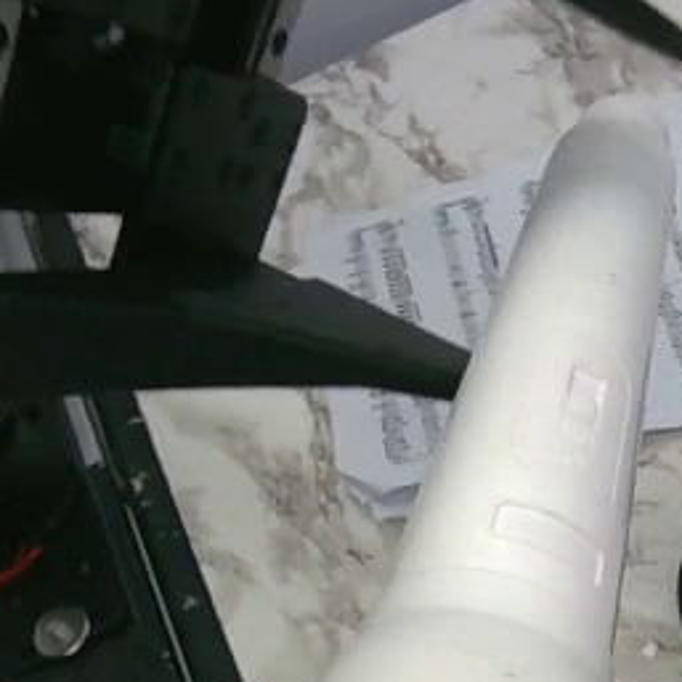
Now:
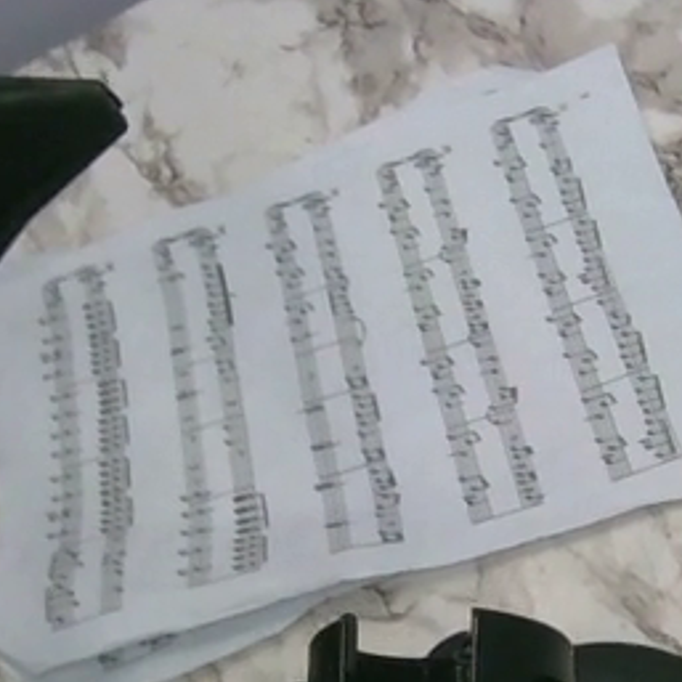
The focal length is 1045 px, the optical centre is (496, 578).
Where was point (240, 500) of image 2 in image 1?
hidden
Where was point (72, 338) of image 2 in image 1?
[373, 273]
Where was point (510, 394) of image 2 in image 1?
out of view
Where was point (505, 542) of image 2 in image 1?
out of view
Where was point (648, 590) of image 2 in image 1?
out of view
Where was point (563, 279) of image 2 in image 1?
out of view
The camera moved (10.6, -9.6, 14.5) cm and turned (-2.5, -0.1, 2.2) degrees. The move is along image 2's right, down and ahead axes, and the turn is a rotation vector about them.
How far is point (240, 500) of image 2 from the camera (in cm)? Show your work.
Same point in image 1: hidden, so can't triangulate
Depth ≈ 39.7 cm
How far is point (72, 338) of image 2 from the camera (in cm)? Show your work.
Same point in image 1: (373, 273)
Lens distortion: small
With the camera's turn undone = (373, 273) rotated by (2.5, 0.1, -2.2) degrees = (361, 228)
Disparity in x = 361 - 72 = 289 px
Pixels from centre = 361 - 496 = -135 px
Depth = (focal length * move right - pixels from centre * move ahead) / disparity = (1045 * 10.6 - (-135) * 14.5) / 289 = (11077 - (-1957.5)) / 289 = 13034.5 / 289 = 45.1 cm
